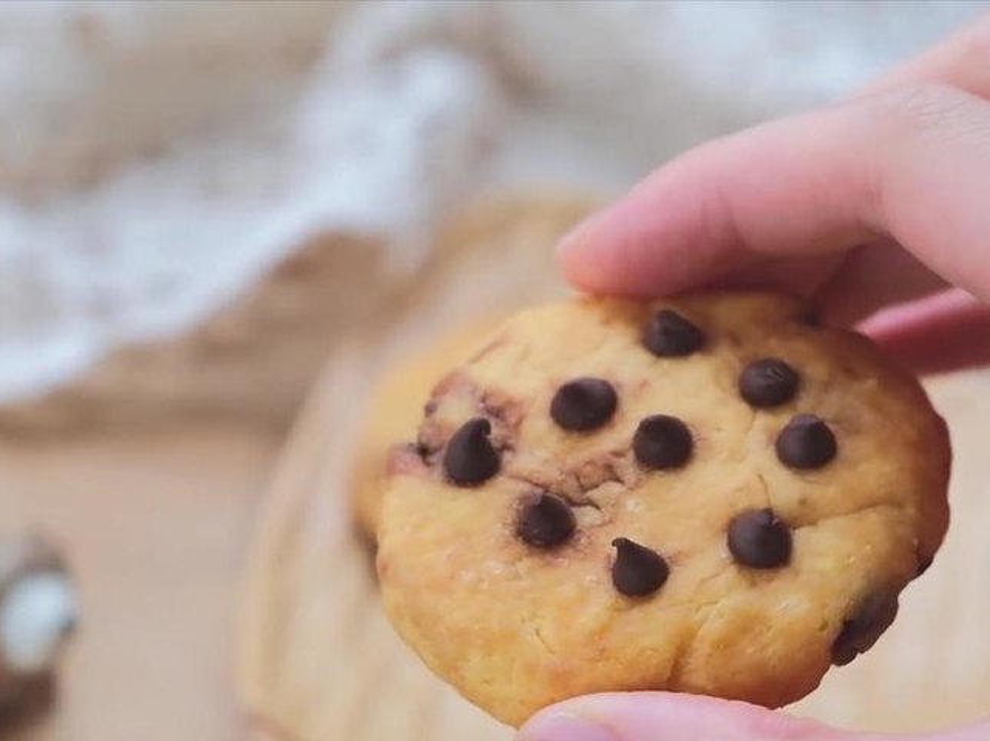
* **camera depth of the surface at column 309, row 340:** 0.415 m
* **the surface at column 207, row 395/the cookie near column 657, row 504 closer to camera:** the cookie near column 657, row 504
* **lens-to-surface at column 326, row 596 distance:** 0.367 m
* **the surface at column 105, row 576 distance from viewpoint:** 0.386 m
